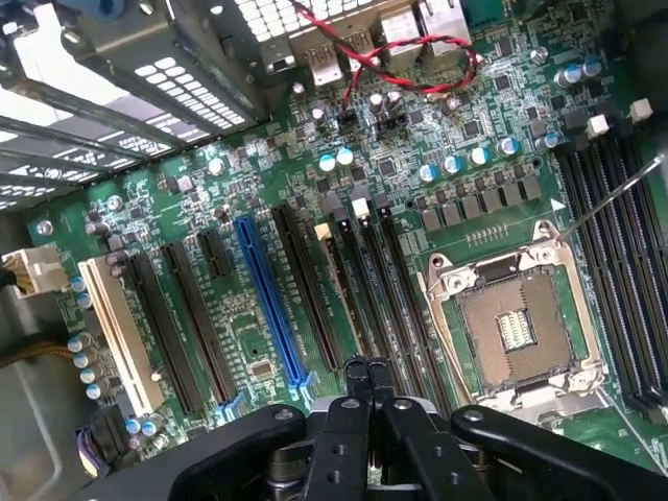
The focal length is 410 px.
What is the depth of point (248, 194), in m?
0.21
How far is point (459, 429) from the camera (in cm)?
10.0
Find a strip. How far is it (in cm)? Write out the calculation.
Position in the image: (200, 323)
Endpoints: (171, 244), (228, 400)
Span in the image = √((228 - 171)² + (400 - 244)²) = 166 px
Real span ≈ 8.6 cm
Depth = focal length · real span / span in the image = 410 · 8.6 / 166 = 21.2 cm
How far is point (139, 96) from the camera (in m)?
0.13
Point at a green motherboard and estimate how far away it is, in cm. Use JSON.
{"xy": [228, 188], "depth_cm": 21.3}
